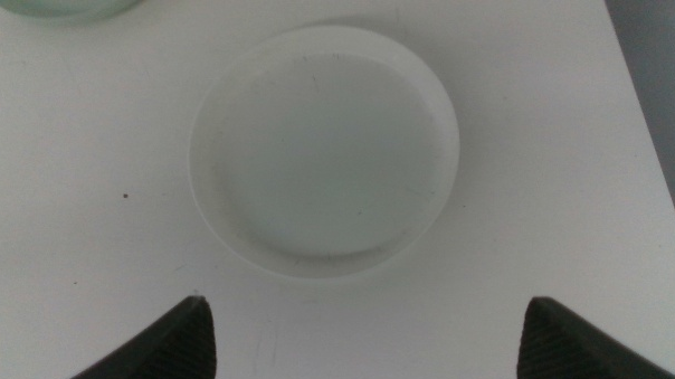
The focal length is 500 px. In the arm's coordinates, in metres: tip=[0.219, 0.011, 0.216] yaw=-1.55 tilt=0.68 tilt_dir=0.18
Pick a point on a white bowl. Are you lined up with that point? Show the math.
White bowl: pixel (324, 151)
Where the gripper would land, going straight down: (391, 354)
Offset right in the picture ~ -0.045 m
Offset up in the picture ~ 0.141 m
Picture right, in the arm's axes = (cos(yaw), sin(yaw)) = (cos(-1.55), sin(-1.55)) = (0.021, -1.000)
Picture up, in the arm's axes = (-sin(yaw), cos(yaw)) = (1.000, 0.021)
Move = offset right * picture right + offset up * picture up = -0.045 * (0.021, -1.000) + 0.141 * (1.000, 0.021) = (0.140, 0.048) m
Goal = tip + move = (0.219, 0.011) + (0.140, 0.048) = (0.359, 0.059) m
Length of the move = sqrt(0.140**2 + 0.048**2) = 0.148 m
Lined up (within 0.02 m)? 0.148 >= 0.02, so no
